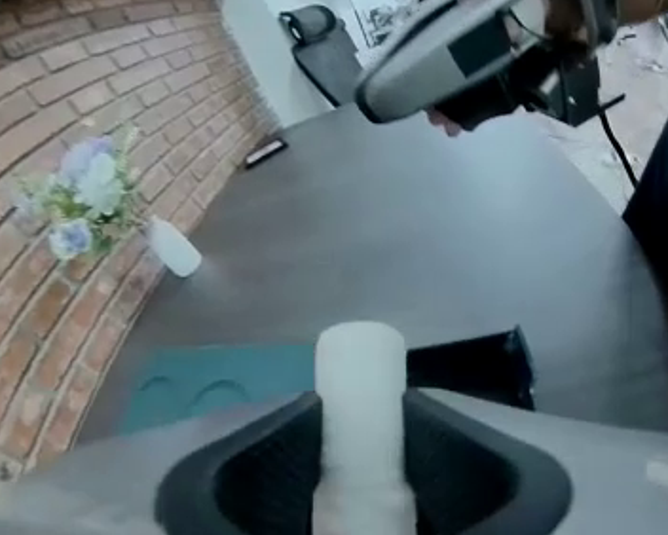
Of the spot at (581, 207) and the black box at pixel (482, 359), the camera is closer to the black box at pixel (482, 359).
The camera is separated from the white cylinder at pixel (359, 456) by 10 centimeters.
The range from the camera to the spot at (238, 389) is 22 centimeters.
